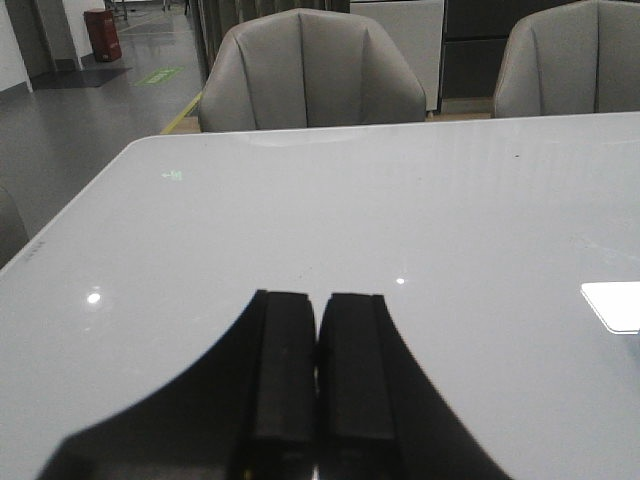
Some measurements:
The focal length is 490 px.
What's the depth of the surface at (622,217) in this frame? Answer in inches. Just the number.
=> 21.3
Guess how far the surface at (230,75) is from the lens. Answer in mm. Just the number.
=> 1055
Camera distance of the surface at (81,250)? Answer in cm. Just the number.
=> 54.5
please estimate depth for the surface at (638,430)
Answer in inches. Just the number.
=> 12.1
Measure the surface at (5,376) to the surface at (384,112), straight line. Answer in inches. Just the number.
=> 34.1
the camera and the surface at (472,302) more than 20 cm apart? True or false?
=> True.
